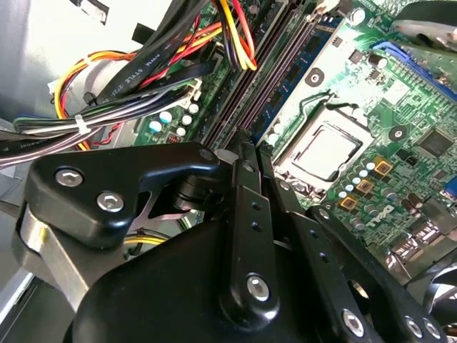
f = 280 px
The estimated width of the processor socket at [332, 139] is 0.055 m.
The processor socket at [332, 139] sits 0.191 m from the camera.
